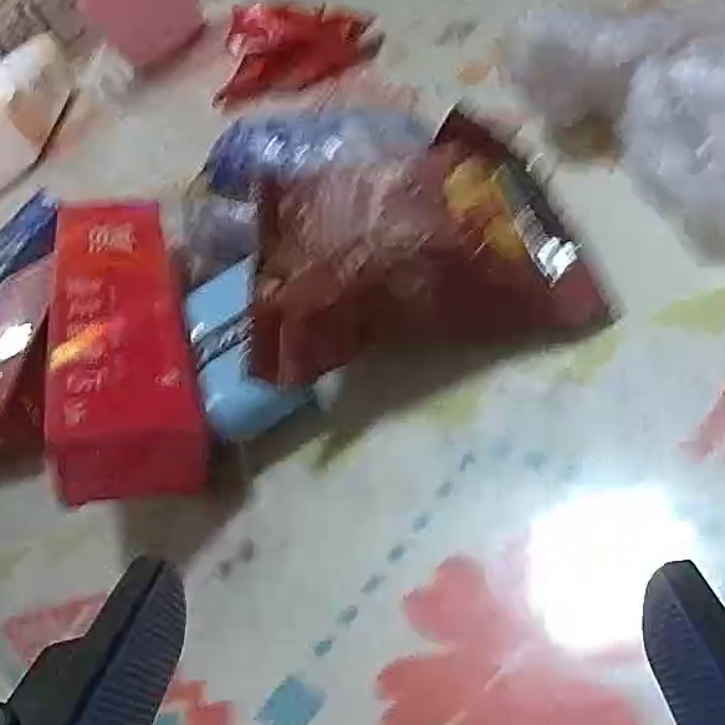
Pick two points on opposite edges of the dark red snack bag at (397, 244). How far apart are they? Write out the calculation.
Actual span ≈ 7.3 cm
Edge pixels: (256, 273), (555, 212)
Apparent span = √((555 - 256)² + (273 - 212)²) = 305 px
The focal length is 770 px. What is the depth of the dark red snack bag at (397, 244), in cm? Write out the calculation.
Distance = focal length × actual span / apparent span = 770 × 7.3 / 305 = 18.4 cm
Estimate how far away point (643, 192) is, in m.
0.19
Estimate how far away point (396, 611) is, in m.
0.15
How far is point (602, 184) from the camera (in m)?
0.20
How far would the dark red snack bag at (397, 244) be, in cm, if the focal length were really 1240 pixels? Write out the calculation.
Distance = focal length × actual span / apparent span = 1240 × 7.3 / 305 = 29.7 cm
